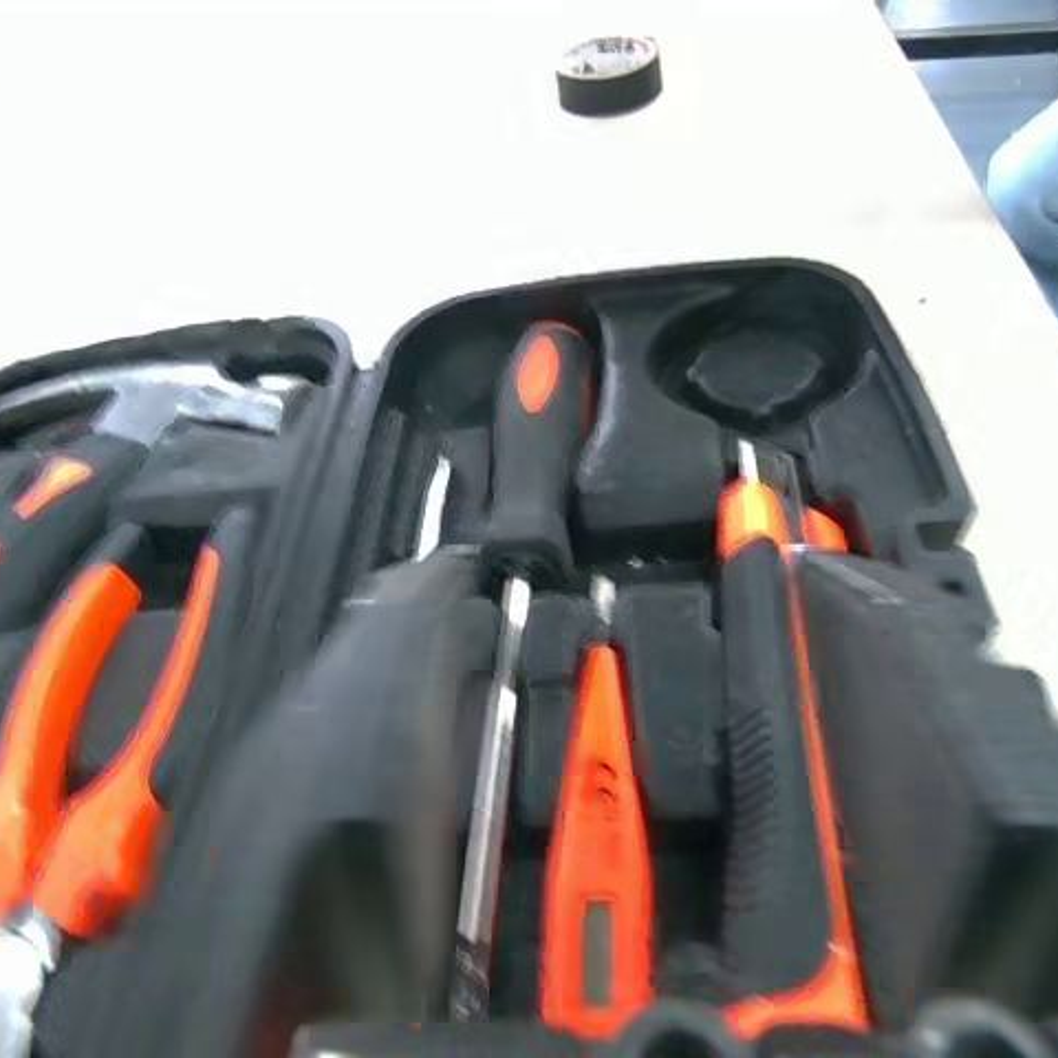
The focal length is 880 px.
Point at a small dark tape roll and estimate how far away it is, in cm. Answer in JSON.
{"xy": [609, 73], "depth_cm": 39.1}
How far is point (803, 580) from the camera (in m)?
0.10
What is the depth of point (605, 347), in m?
0.25
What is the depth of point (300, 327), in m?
0.27
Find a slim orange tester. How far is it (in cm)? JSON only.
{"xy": [591, 838], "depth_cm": 15.3}
